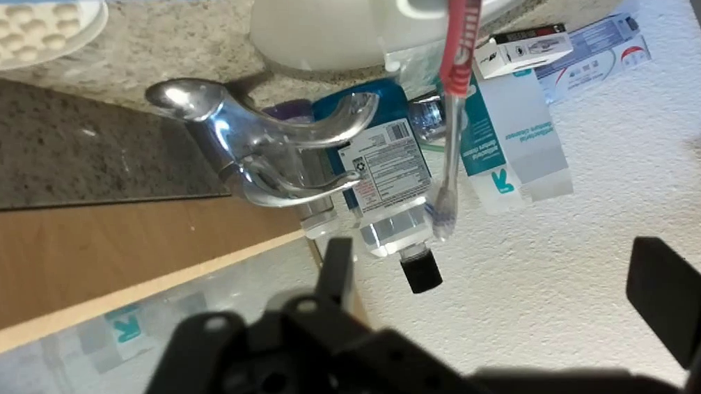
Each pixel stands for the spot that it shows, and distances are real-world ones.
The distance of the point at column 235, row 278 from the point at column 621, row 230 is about 65cm.
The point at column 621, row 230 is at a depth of 86cm.
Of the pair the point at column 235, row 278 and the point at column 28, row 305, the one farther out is the point at column 235, row 278.
